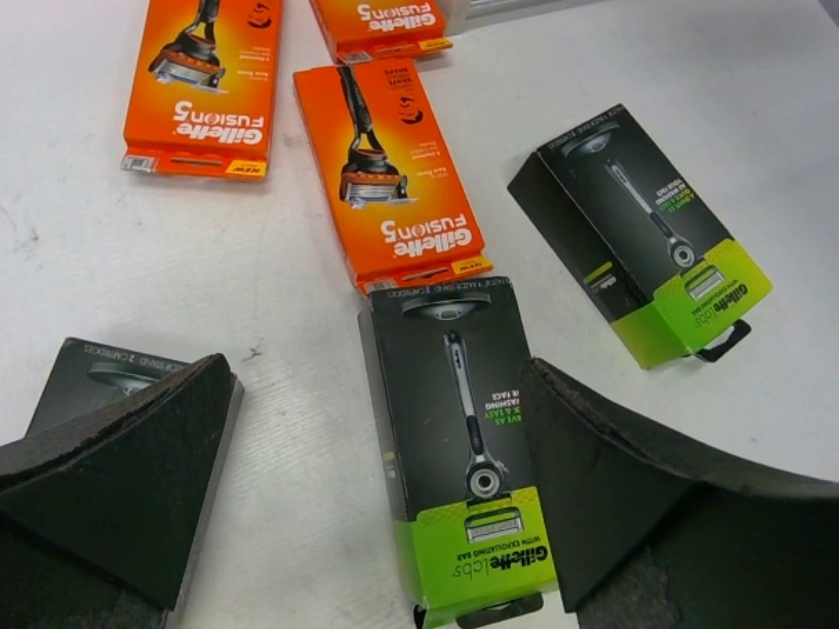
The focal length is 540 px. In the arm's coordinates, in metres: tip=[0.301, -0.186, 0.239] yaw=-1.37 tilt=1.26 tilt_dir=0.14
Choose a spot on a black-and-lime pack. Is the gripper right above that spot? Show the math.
Black-and-lime pack: pixel (635, 235)
Spot straight below the gripper: (327, 450)
Offset right in the picture ≈ 0.206 m
Offset up in the picture ≈ 0.149 m
Picture right, in the arm's axes = (cos(yaw), sin(yaw)) = (cos(-1.37), sin(-1.37)) = (0.199, -0.980)
Picture up, in the arm's axes = (-sin(yaw), cos(yaw)) = (0.980, 0.199)
Move = offset right · picture right + offset up · picture up = 0.206 · (0.199, -0.980) + 0.149 · (0.980, 0.199) = (0.187, -0.172) m
Target = tip + move = (0.301, -0.186) + (0.187, -0.172) = (0.488, -0.358) m
Length of the move = √(0.187² + (-0.172)²) = 0.254 m
Lined up (within 0.02 m)? 0.254 ≥ 0.02, so no
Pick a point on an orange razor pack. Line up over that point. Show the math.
Orange razor pack: pixel (377, 11)
Spot straight below the gripper: (327, 450)
Offset right in the picture ≈ 0.018 m
Offset up in the picture ≈ 0.350 m
Picture right, in the arm's axes = (cos(yaw), sin(yaw)) = (cos(-1.37), sin(-1.37)) = (0.199, -0.980)
Picture up, in the arm's axes = (-sin(yaw), cos(yaw)) = (0.980, 0.199)
Move = offset right · picture right + offset up · picture up = 0.018 · (0.199, -0.980) + 0.350 · (0.980, 0.199) = (0.347, 0.052) m
Target = tip + move = (0.301, -0.186) + (0.347, 0.052) = (0.648, -0.134) m
Length of the move = √(0.347² + 0.052²) = 0.351 m
Lined up before the move (within 0.02 m)? 0.351 ≥ 0.02, so no
